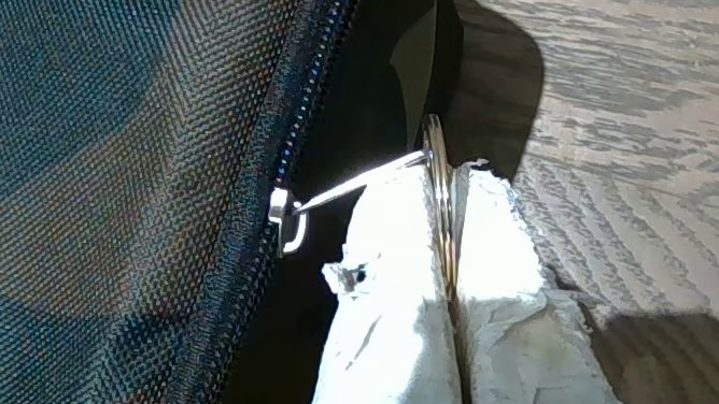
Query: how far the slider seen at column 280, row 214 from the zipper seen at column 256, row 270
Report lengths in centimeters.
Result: 1.1 cm
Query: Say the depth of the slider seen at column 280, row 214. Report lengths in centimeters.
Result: 12.6 cm
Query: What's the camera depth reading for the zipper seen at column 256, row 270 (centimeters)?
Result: 12.6 cm
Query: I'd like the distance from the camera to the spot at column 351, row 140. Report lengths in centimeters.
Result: 14.9 cm
